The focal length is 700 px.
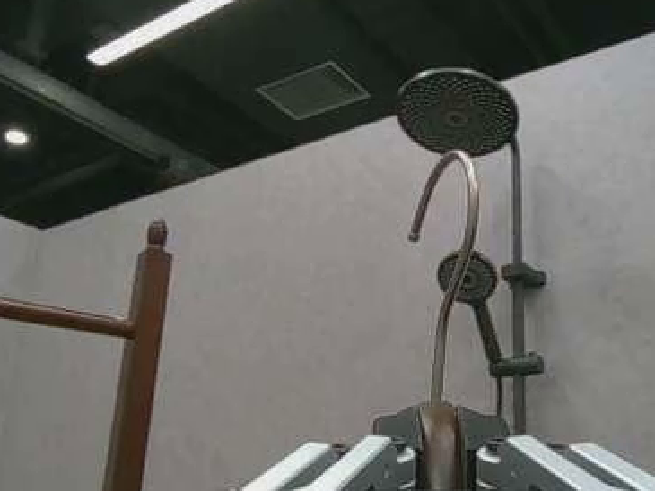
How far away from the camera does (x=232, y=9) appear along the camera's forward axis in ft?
12.475

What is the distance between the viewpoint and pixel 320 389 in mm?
1691

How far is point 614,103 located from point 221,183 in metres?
1.168

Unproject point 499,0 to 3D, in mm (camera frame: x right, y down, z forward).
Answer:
(909, -1292, 3658)

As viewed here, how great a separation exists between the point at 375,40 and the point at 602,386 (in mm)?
3111

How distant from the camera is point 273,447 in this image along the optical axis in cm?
172.0

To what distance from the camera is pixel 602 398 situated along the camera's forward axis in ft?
4.096

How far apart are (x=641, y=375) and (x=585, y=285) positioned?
8.26 inches

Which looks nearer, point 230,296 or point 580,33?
point 230,296

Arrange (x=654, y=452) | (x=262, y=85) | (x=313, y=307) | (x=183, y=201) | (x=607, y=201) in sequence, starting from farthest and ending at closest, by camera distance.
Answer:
(x=262, y=85) > (x=183, y=201) > (x=313, y=307) > (x=607, y=201) > (x=654, y=452)

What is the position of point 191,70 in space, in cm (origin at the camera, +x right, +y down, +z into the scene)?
(-80.5, -104.6, 434.2)

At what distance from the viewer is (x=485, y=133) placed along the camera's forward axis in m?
1.259

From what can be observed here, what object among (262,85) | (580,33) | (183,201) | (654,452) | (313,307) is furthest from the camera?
(262,85)

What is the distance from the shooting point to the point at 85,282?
97.22 inches

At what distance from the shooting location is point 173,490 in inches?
74.95

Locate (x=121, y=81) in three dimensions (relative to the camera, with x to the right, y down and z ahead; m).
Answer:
(-1.243, -0.997, 4.450)

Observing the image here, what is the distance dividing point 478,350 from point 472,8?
9.134ft

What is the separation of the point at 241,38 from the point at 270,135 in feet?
3.333

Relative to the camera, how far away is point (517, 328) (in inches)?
53.05

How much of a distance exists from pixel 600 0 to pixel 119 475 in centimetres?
358.9

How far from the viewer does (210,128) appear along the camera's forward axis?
16.147ft

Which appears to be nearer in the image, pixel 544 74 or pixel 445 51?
pixel 544 74
